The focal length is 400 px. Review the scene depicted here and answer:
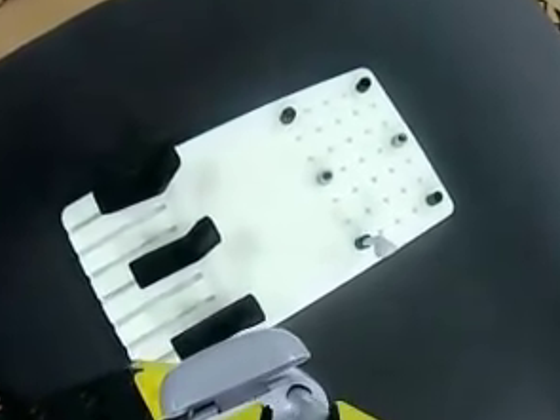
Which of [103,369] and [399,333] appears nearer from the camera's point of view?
[103,369]

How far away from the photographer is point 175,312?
280 mm

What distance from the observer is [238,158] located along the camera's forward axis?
12.44 inches

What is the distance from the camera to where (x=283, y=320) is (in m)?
0.297

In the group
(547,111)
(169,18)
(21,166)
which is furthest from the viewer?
(547,111)

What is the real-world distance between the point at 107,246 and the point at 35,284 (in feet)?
0.235

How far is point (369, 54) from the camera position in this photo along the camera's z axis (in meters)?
0.368

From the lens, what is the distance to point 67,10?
116.1cm

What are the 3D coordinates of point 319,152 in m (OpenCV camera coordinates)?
(0.032, -0.047, 0.329)

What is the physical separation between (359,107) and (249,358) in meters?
0.284

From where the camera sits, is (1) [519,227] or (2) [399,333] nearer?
(2) [399,333]

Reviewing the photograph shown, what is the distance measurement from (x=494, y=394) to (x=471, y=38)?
389 millimetres

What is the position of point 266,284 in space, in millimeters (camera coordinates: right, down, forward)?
(-10, 55, 296)

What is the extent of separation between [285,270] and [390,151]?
0.140 m

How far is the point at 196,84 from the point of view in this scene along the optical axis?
0.332 m

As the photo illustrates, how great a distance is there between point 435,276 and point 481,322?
0.065m

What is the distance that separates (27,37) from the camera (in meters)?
1.117

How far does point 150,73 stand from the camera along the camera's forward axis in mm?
328

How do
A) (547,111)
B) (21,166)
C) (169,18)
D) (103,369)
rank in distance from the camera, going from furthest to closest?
(547,111)
(169,18)
(21,166)
(103,369)

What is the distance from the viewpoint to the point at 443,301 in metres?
0.322

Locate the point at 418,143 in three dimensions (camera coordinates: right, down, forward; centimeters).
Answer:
(12.6, -6.4, 35.3)

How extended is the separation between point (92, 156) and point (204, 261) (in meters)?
0.129
